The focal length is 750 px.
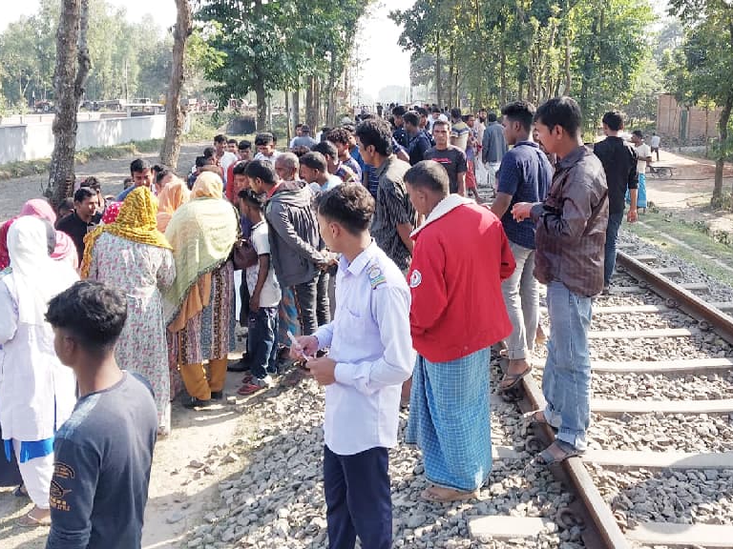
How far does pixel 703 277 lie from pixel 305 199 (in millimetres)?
4843

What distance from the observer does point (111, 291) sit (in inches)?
99.2

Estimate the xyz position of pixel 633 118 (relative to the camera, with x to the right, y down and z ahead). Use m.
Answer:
(17.99, -10.53, 49.96)

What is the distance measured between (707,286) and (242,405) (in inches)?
191

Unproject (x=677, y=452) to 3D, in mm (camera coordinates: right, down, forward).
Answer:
(1777, 1018, 4226)

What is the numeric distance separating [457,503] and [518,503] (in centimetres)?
30

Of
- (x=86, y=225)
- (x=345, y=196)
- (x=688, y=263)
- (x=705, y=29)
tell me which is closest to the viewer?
(x=345, y=196)

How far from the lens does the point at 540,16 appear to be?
26.4 m

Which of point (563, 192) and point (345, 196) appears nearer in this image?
point (345, 196)

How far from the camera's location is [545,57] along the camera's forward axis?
88.8 feet

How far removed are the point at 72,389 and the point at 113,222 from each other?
1181 mm

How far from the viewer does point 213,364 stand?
6.02 m

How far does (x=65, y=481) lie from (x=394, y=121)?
37.5ft

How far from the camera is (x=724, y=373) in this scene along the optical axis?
5428 millimetres

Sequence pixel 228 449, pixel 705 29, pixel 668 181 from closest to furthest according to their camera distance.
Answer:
pixel 228 449
pixel 705 29
pixel 668 181

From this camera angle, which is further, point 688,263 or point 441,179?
point 688,263

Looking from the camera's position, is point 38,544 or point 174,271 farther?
point 174,271

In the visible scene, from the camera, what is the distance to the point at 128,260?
4802mm

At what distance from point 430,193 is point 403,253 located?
1451mm

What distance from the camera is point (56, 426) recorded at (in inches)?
167

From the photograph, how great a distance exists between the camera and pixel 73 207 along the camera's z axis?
20.4 feet

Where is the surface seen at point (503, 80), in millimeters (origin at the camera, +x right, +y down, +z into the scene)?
(5421, -7686, 29543)

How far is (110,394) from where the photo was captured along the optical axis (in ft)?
7.79
